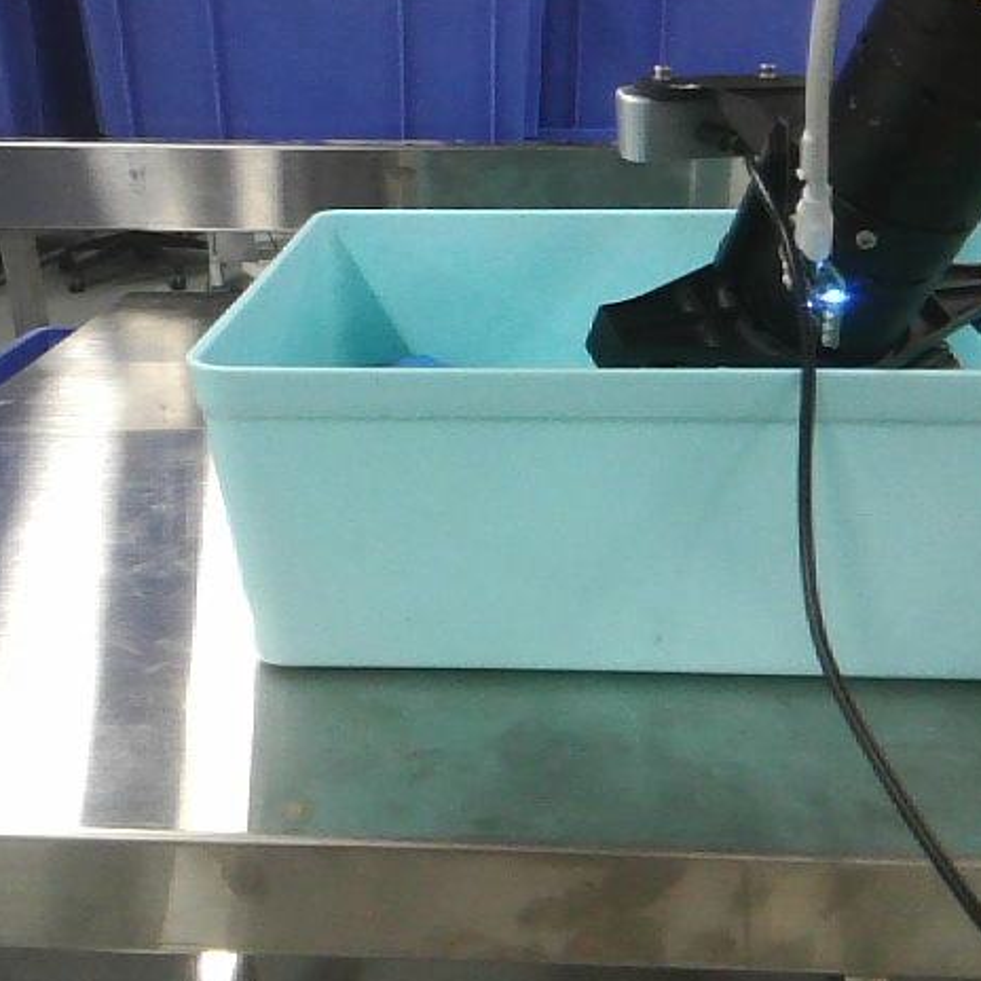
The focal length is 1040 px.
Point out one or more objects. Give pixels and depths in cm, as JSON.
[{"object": "blue crate on upper shelf", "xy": [165, 60], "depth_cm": 77.1}, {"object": "small blue block in tub", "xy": [411, 358], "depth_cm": 51.4}]
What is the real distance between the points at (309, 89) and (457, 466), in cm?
57.6
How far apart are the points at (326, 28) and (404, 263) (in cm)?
35.2
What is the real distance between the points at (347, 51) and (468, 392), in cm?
57.7
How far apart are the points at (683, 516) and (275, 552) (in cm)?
11.7
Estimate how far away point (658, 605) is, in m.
0.30
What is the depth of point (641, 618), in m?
0.31
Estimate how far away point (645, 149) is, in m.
0.37
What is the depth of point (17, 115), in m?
0.78
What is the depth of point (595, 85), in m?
0.86
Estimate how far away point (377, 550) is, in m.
0.30
